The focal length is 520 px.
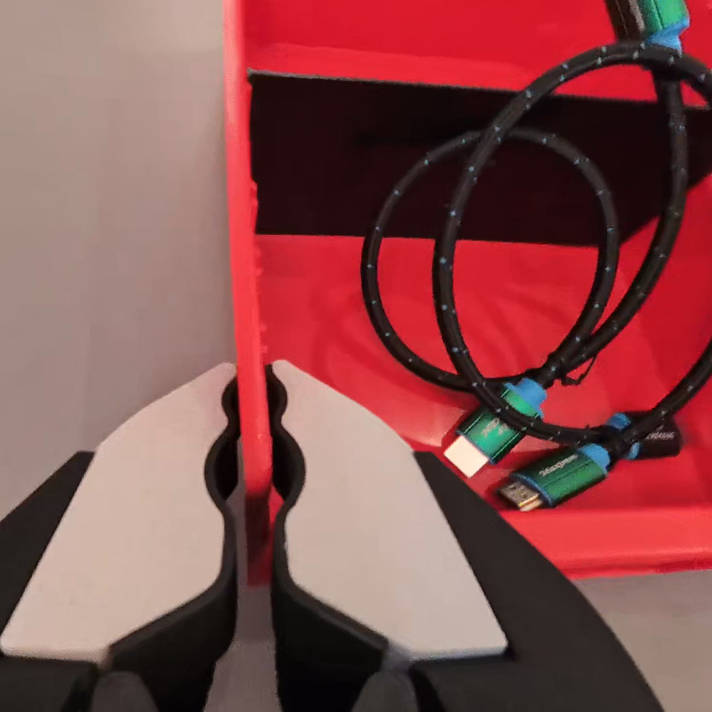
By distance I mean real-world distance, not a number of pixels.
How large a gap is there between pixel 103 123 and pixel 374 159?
14.0cm

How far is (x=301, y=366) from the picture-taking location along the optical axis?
8.27 inches

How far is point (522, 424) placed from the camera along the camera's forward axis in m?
0.195

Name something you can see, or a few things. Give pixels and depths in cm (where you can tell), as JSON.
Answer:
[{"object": "hdmi cables", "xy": [578, 245]}, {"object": "black divider", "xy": [312, 152], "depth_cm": 19.8}]

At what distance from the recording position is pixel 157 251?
0.220 m

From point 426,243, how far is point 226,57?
0.137m

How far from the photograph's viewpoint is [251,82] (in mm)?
169

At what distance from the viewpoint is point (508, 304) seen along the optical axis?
0.254 metres

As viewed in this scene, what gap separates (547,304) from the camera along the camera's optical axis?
0.854ft

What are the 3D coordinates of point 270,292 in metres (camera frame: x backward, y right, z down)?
(-0.222, -0.038, -0.026)

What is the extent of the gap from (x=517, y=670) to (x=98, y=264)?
210 mm

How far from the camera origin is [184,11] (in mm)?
298

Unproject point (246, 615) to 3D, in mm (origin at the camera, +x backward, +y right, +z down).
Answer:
(-164, -37, 89)

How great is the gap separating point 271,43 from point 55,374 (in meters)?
0.214

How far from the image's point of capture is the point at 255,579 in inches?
5.15
